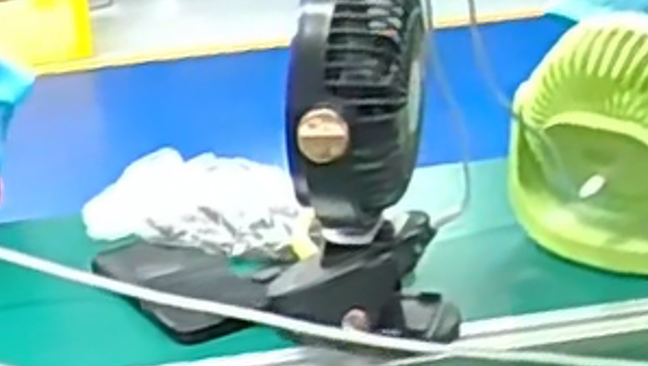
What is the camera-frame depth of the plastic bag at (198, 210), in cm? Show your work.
Edge pixels: (81, 216), (315, 244)
True size across the view ≈ 18.9 cm
Size in the image = √((315 - 81)² + (244 - 216)²) = 236 px
Focal length ≈ 1210 px
Distance from the camera = focal length · true size / size in the image = 1210 · 18.9 / 236 = 96.9 cm
